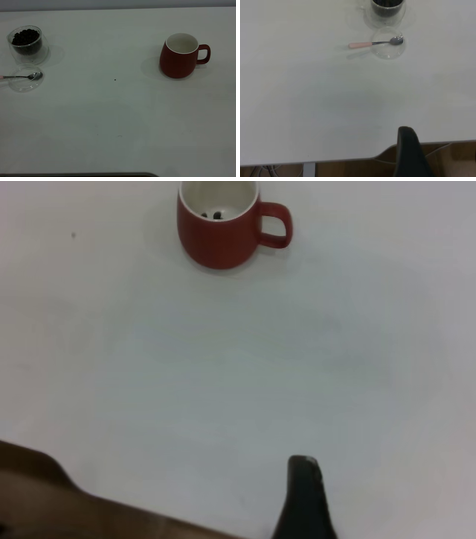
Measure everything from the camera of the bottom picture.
Quick sanity check: the red cup at column 219, row 226 more than 200 mm out from the camera? True or false? -> true
Given the spot at pixel column 334, row 229 and the spot at pixel column 21, row 460, return the one closer to the camera. -> spot at pixel column 21, row 460
Find the distance between the spot at pixel column 21, row 460 and the red cup at column 219, row 226. Measure in mm. Number only. -> 297
Find the depth of the spot at pixel column 77, row 314. Measure in mm. Number only. -> 492
